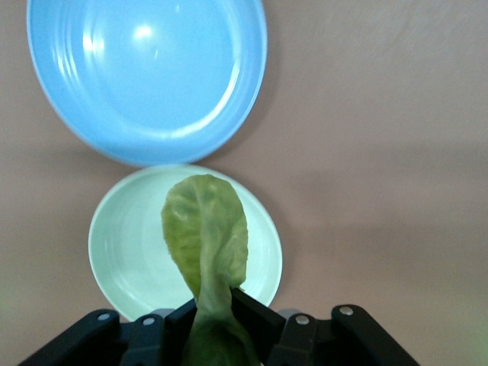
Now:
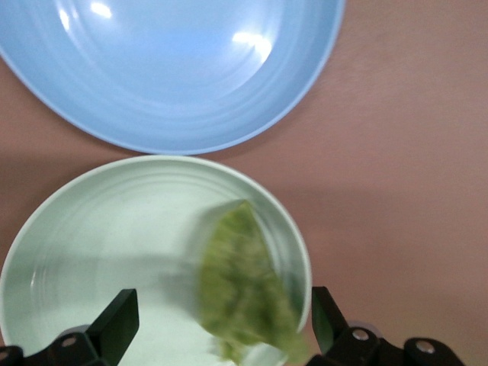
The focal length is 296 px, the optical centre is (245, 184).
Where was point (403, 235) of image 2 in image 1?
[367, 205]
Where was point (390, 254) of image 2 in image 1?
[356, 221]
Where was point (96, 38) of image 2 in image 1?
[113, 95]
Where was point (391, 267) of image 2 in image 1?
[360, 232]
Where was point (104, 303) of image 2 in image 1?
[148, 262]
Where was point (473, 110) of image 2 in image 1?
[419, 92]
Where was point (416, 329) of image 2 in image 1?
[394, 283]
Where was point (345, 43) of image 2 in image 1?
[285, 60]
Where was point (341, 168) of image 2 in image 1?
[300, 157]
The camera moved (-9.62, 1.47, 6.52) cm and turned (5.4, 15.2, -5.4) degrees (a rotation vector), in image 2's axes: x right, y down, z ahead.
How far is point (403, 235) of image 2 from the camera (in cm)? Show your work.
In image 1: (367, 205)
Lens distortion: small
Corrected for the turn = (367, 205) rotated by (-5.4, -15.2, 5.4) degrees = (280, 238)
Disparity in x = 280 - 403 = -123 px
Pixels from centre = 280 - 245 = 35 px
Depth = (focal length * move right - pixels from centre * move ahead) / disparity = (296 * (-9.62) - 35 * 6.52) / (-123) = (-2847.52 - 228.2) / (-123) = -3075.72 / (-123) = 25.0 cm
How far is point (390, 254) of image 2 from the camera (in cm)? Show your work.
In image 1: (356, 221)
Lens distortion: small
Corrected for the turn = (356, 221) rotated by (-5.4, -15.2, 5.4) degrees = (269, 253)
Disparity in x = 269 - 390 = -121 px
Pixels from centre = 269 - 245 = 24 px
Depth = (focal length * move right - pixels from centre * move ahead) / disparity = (296 * (-9.62) - 24 * 6.52) / (-121) = (-2847.52 - 156.48) / (-121) = -3004 / (-121) = 24.8 cm
